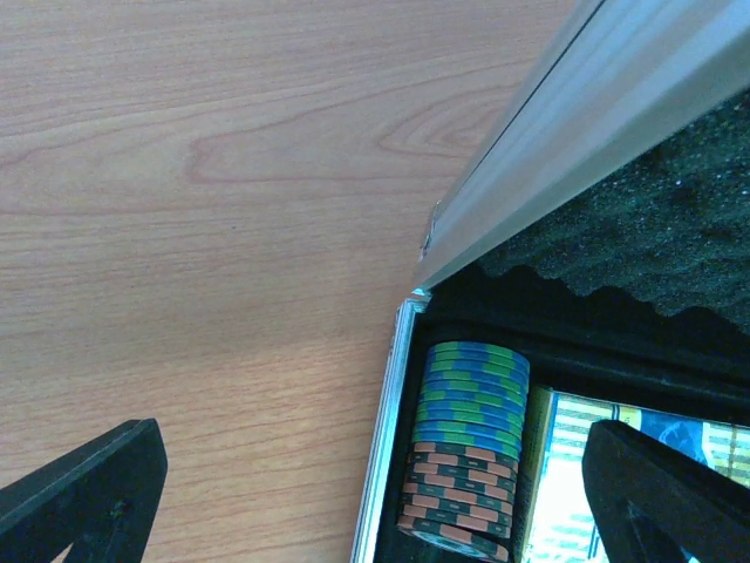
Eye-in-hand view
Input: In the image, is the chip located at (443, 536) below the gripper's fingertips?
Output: Yes.
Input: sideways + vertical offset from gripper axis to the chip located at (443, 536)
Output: Right: 0.023 meters, down: 0.064 meters.
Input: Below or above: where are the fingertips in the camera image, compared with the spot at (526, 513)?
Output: Above.
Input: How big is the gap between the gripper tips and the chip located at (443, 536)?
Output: 0.073 meters.
